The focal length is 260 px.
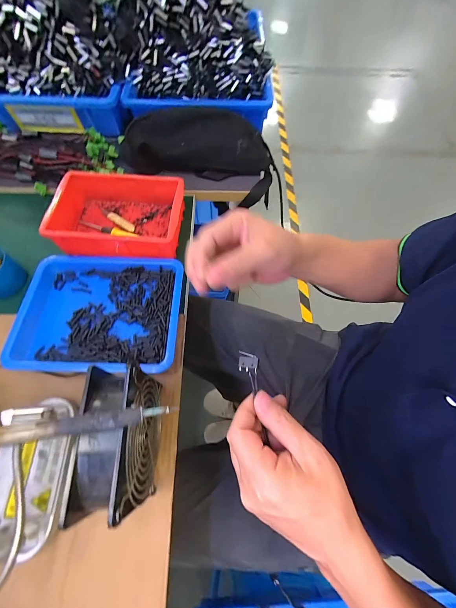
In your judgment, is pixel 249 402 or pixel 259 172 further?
pixel 259 172

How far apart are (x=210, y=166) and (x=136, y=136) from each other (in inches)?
5.33

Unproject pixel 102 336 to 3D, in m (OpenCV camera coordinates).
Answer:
(-0.173, 0.045, 0.365)

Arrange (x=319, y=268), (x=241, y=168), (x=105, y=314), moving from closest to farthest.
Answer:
(x=319, y=268) → (x=105, y=314) → (x=241, y=168)

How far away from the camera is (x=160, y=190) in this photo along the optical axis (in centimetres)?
45.2

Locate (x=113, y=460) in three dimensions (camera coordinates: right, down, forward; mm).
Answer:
(-91, 124, 210)

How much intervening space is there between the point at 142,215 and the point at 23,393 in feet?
1.06

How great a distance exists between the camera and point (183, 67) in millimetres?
521

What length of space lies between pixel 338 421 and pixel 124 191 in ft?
1.68

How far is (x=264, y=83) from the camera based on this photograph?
1.702 ft

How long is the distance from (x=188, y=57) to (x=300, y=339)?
1.949 ft

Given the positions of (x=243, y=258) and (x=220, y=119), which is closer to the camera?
(x=243, y=258)

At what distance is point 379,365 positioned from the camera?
0.34 meters

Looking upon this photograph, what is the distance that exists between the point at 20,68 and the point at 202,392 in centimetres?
103.4

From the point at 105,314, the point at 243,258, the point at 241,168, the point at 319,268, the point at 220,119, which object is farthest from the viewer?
the point at 241,168

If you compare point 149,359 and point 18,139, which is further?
point 18,139

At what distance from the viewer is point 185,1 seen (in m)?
0.45

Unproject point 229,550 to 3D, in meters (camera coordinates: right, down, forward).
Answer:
(0.002, 0.359, 0.384)

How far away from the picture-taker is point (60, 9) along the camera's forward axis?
445mm

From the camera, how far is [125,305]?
38.5 cm

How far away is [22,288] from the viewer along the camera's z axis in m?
0.42

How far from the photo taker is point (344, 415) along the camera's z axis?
1.225 ft

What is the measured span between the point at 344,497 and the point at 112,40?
791 mm
